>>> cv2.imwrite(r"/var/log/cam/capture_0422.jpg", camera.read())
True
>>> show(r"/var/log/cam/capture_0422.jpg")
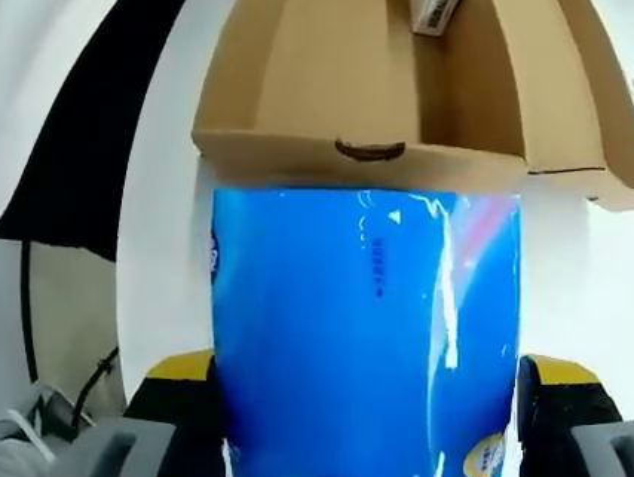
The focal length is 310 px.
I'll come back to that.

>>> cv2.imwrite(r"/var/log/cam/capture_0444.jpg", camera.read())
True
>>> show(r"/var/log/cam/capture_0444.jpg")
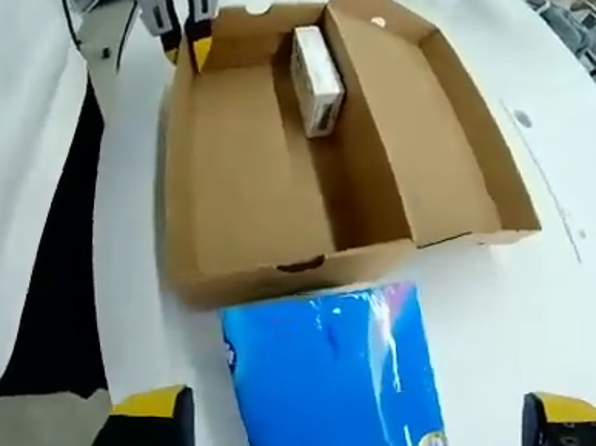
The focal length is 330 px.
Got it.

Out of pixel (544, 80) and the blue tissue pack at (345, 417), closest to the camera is the blue tissue pack at (345, 417).
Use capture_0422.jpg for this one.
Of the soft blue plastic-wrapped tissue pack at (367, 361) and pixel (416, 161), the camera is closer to the soft blue plastic-wrapped tissue pack at (367, 361).
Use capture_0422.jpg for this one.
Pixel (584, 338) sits 19 cm from the camera.
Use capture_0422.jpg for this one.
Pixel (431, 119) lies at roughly 21 cm from the camera.
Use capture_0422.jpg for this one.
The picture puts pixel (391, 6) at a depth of 23 cm.
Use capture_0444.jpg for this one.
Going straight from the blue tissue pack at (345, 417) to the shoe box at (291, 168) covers 24 cm.
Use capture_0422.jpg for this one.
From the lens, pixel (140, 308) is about 20 cm away.
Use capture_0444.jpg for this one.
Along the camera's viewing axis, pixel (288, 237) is 29 cm out.
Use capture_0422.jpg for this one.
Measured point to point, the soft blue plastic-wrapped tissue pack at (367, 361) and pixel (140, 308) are 20 cm apart.
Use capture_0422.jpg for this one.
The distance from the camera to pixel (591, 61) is 17 cm.
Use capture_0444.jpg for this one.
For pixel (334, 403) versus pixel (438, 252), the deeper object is pixel (438, 252).
